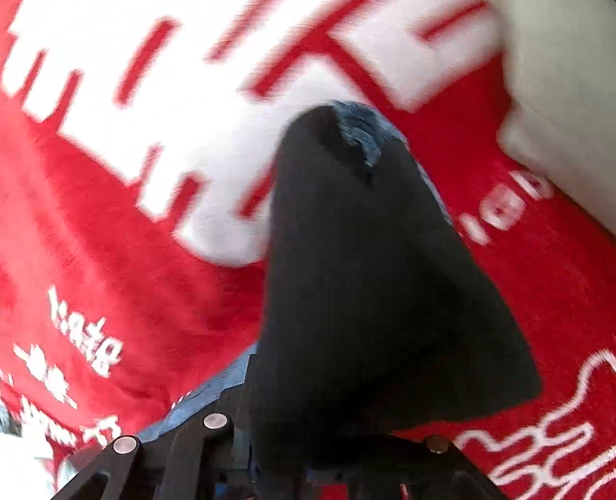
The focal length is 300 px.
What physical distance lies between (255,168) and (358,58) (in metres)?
0.103

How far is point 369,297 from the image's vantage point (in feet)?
0.236

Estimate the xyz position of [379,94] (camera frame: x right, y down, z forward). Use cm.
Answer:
(4.7, -10.0, 16.7)

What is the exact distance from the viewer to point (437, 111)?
0.169 m

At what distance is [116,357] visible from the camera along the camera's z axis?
0.349m

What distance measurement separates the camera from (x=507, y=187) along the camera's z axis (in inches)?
6.14

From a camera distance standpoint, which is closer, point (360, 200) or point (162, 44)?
point (360, 200)

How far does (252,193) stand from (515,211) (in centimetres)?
17.6

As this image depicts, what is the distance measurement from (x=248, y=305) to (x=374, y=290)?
0.235 metres

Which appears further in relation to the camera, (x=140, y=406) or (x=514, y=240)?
(x=140, y=406)

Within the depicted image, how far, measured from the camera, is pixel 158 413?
44.2 cm

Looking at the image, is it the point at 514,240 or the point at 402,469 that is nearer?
the point at 402,469

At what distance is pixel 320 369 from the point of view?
0.217 feet

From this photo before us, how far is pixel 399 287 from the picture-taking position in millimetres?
73

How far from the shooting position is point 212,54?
0.159 metres

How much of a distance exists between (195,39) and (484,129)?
20.1 centimetres

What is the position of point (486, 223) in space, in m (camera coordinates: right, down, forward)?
(0.110, -0.019, 0.160)

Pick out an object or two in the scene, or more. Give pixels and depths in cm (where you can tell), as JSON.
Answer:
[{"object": "red cloth", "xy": [92, 249]}, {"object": "dark pants", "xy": [381, 307], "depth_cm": 7.1}]
